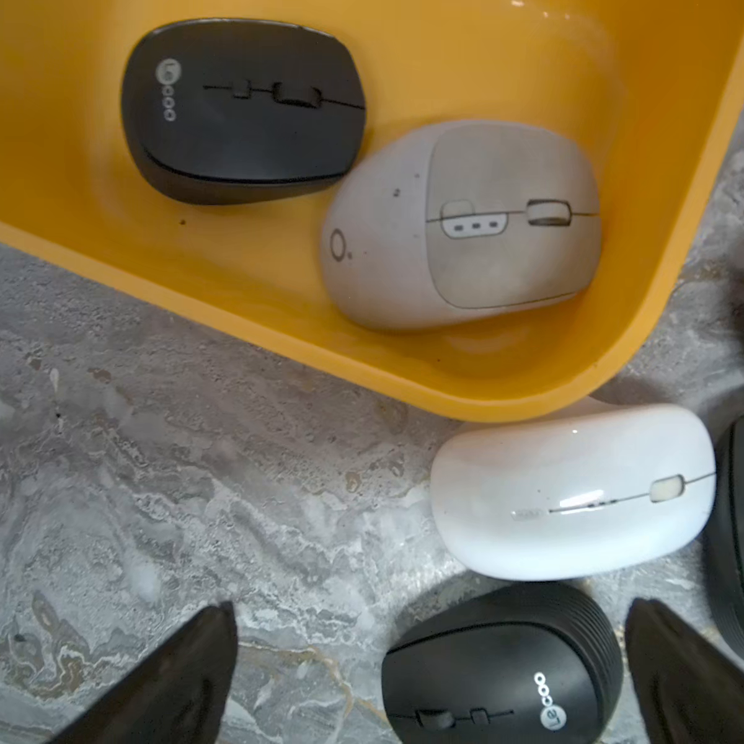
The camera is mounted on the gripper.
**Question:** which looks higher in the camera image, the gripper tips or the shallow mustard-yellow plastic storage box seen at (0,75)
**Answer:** The shallow mustard-yellow plastic storage box seen at (0,75)

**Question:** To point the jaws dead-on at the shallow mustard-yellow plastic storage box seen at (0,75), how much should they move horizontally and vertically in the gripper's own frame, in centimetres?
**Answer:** Left 15.0 centimetres, up 11.2 centimetres

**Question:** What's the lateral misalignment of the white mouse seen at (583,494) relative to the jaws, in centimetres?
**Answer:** Right 5.6 centimetres

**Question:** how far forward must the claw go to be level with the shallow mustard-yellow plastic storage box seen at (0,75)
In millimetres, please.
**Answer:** 114 millimetres

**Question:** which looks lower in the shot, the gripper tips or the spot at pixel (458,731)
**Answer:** The spot at pixel (458,731)

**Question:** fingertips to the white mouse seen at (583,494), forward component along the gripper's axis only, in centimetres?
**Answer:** 5.7 centimetres

